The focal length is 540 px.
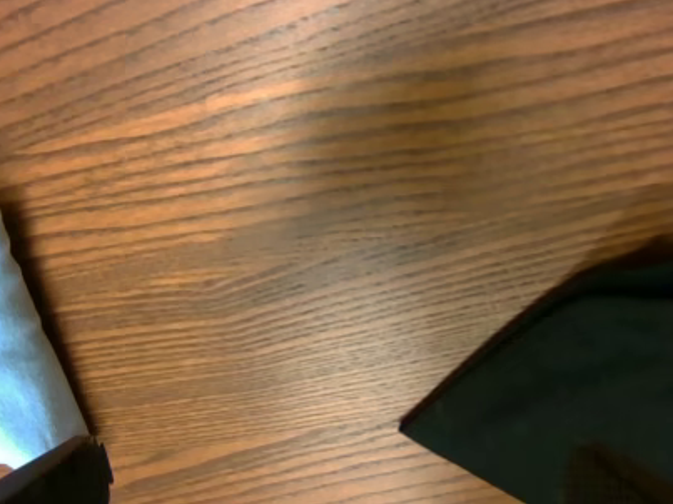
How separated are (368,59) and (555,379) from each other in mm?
157

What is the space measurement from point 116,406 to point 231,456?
0.064m

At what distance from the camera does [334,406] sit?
26.0cm

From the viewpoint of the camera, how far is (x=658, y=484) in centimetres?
7.2

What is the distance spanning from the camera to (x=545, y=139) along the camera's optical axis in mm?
202

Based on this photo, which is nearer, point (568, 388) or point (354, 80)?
point (354, 80)

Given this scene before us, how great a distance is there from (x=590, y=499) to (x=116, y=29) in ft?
0.674

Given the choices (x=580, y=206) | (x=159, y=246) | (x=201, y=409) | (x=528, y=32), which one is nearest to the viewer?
(x=528, y=32)

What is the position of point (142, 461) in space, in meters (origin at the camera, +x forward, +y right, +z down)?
(0.285, -0.104, 0.112)

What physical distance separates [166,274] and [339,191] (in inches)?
3.39

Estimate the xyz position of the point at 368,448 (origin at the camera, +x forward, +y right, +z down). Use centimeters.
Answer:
(26.9, 1.6, 9.9)

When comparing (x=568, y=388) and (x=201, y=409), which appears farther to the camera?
(x=201, y=409)

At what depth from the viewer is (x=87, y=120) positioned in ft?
0.700

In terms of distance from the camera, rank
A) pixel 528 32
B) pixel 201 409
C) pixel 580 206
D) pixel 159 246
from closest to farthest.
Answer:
pixel 528 32 → pixel 580 206 → pixel 159 246 → pixel 201 409

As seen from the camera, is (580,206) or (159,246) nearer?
(580,206)

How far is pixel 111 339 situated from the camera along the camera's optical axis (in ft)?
0.835

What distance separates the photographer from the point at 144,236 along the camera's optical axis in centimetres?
23.1

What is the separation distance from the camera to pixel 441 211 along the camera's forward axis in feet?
0.711

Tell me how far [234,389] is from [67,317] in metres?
0.085

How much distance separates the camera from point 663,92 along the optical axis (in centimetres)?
19.3

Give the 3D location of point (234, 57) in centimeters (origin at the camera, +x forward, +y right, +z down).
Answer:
(20.0, -3.7, -7.1)

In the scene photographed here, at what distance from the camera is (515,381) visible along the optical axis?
240mm
